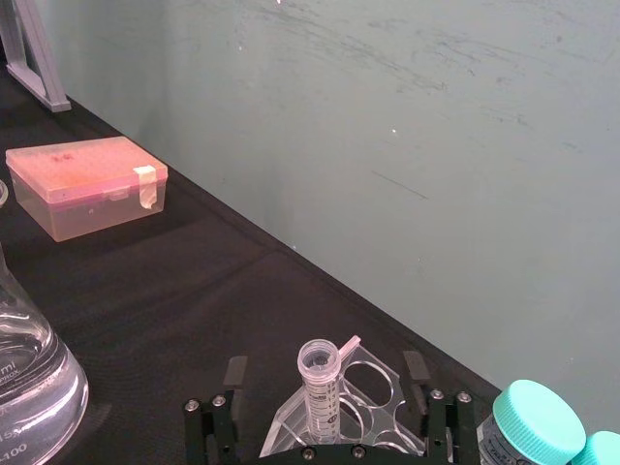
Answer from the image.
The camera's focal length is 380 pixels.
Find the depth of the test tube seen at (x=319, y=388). about 6 inches
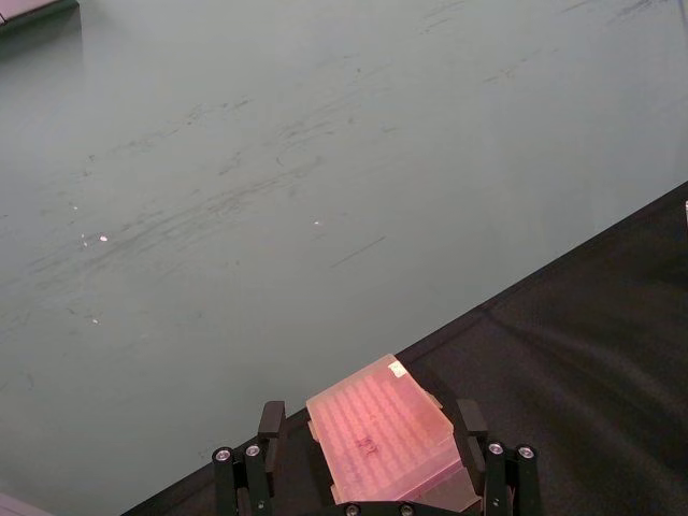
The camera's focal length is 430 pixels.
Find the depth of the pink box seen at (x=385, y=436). about 10 inches
